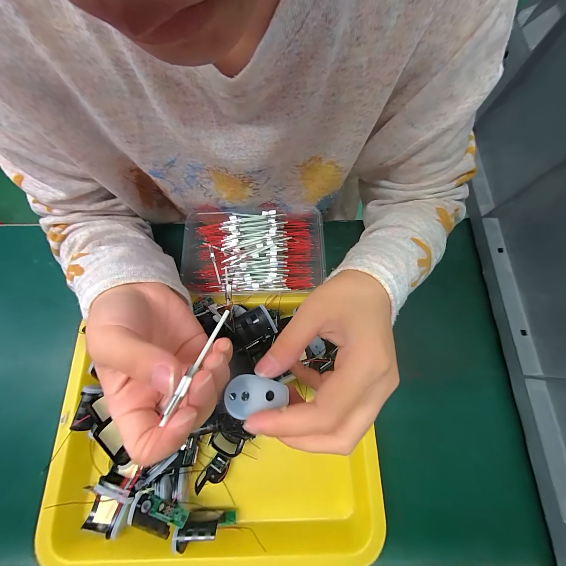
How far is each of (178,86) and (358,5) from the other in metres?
0.127

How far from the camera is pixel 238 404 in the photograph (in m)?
0.128

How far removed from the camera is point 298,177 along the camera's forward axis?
255mm

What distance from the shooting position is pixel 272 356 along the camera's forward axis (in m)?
0.140

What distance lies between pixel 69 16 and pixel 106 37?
0.019 meters

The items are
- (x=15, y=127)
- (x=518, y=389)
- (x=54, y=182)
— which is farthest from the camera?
(x=518, y=389)

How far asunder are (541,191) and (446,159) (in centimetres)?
12.5

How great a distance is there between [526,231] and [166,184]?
0.397 m

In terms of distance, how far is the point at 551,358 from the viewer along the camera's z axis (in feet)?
0.813

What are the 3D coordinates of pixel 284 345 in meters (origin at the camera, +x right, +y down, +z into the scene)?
(0.001, 0.037, 0.140)

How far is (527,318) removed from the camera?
27.2cm

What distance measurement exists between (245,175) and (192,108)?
0.064m

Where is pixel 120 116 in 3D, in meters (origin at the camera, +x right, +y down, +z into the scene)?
(-0.125, -0.128, 0.184)

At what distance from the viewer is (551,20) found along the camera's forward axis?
0.239m

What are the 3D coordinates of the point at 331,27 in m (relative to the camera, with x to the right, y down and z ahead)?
(0.030, -0.156, 0.146)

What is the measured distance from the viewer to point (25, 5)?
0.133 metres

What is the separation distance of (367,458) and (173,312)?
23.7 cm

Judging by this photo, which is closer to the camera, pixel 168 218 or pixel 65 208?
pixel 65 208

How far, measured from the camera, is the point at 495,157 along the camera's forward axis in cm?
30.7

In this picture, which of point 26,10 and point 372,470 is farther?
point 372,470

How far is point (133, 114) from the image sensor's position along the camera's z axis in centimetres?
18.9

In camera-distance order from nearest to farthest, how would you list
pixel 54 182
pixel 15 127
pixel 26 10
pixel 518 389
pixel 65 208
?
pixel 26 10, pixel 15 127, pixel 54 182, pixel 65 208, pixel 518 389

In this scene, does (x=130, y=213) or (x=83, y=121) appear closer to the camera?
(x=83, y=121)
